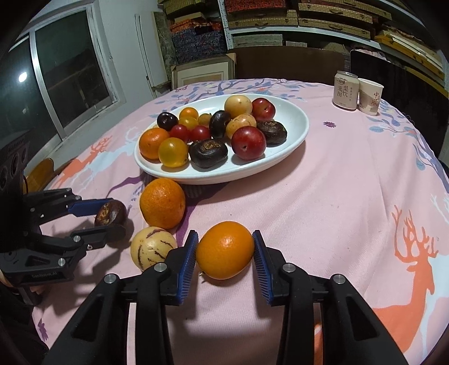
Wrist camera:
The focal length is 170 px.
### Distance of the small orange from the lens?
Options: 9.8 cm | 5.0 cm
9.8 cm

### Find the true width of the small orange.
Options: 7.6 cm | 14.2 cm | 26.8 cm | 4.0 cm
4.0 cm

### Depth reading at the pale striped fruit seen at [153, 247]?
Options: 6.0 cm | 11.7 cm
11.7 cm

